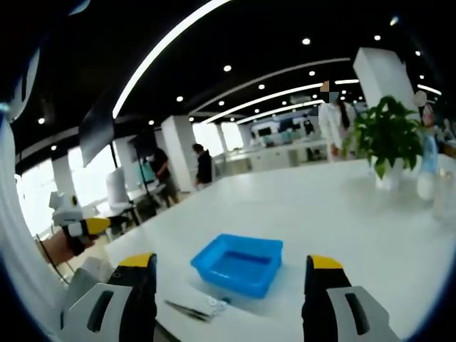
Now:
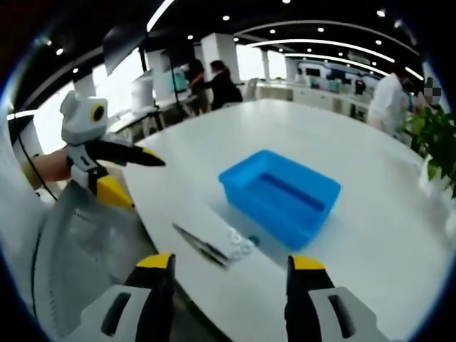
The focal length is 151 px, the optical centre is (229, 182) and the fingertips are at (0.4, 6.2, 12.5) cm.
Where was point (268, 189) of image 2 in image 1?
[231, 262]
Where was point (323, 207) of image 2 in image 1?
[271, 261]
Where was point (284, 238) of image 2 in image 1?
[250, 293]
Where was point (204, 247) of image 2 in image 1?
[190, 311]
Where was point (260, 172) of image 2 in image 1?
[223, 251]
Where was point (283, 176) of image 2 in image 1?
[241, 249]
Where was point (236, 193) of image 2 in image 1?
[207, 272]
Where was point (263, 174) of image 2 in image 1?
[226, 252]
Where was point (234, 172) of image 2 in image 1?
[202, 256]
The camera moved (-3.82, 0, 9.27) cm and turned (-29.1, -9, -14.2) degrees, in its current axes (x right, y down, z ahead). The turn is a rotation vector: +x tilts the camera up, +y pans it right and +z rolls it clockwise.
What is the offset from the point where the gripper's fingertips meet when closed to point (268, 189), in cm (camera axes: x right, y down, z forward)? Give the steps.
Same point in image 1: (231, 262)
Lens distortion: too large to triangulate
Depth ≈ 27.9 cm
Right of the camera = (x - centre x) * depth / focal length = (268 - 229) * 27.9 / 151 = 7.2 cm
Down from the camera = (y - centre y) * depth / focal length = (189 - 182) * 27.9 / 151 = 1.3 cm
From the fingertips = (right, down, depth) - fingertips = (7.2, 1.3, 27.9) - (0.4, 6.2, 12.5) = (6.8, -4.9, 15.4) cm
Would closing now pinch that exact spot? no
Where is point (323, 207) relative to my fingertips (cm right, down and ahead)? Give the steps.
Same point in image 1: (271, 261)
Lens distortion: too large to triangulate
Depth ≈ 22.2 cm
Right of the camera ≈ 16.1 cm
Down from the camera ≈ 4.3 cm
From the fingertips = (right, down, depth) - fingertips = (16.1, 4.3, 22.2) - (0.4, 6.2, 12.5) = (15.7, -1.9, 9.7) cm
Would closing now pinch that exact spot? no
